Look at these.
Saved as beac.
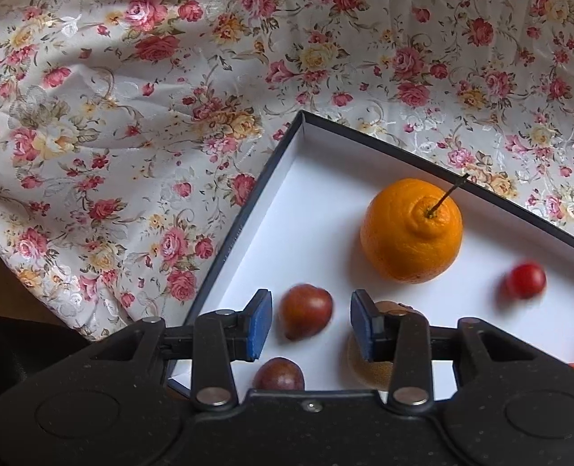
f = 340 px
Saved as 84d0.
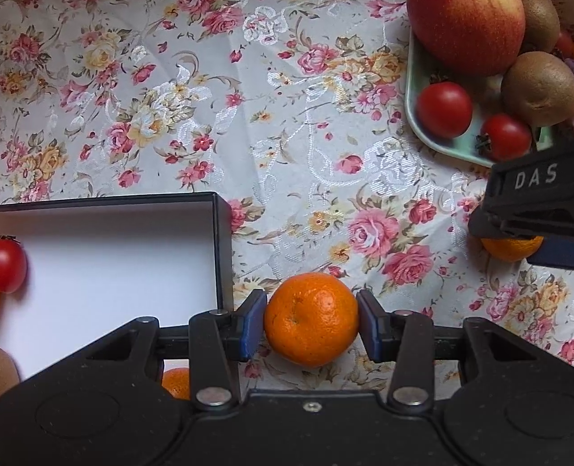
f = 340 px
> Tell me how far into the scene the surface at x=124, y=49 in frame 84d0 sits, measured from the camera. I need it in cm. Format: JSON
{"answer_cm": 19.6}
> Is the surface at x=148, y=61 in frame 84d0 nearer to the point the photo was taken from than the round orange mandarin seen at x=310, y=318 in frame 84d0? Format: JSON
{"answer": false}
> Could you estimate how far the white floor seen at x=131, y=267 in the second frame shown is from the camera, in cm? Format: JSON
{"answer_cm": 18.3}
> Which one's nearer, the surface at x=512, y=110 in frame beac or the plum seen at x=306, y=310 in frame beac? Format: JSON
{"answer": "plum seen at x=306, y=310 in frame beac"}
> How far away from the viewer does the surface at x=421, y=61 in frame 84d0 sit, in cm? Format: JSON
{"answer_cm": 18.4}
